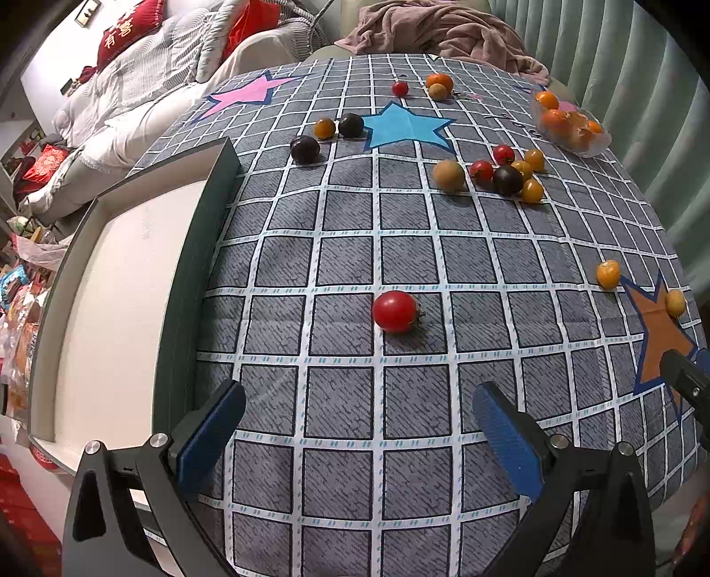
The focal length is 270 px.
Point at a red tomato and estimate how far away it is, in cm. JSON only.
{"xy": [395, 309], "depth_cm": 13.3}
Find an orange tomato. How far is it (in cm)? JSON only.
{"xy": [435, 79], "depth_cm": 27.1}
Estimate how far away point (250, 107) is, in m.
0.311
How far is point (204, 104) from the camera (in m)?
0.355
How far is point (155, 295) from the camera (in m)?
0.163
